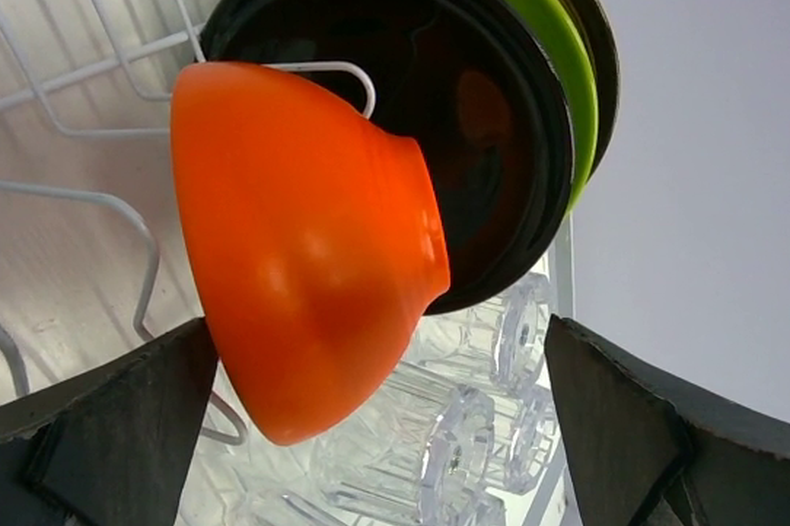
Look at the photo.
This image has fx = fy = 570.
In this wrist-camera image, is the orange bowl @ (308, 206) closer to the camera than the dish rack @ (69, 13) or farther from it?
Closer
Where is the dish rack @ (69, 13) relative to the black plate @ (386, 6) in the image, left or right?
Left
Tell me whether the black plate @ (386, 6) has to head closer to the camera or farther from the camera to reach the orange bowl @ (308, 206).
Closer
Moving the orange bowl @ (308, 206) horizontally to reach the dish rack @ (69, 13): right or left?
Left
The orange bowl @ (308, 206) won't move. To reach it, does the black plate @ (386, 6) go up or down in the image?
Down
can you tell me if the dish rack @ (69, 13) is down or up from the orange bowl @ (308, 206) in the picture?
Up
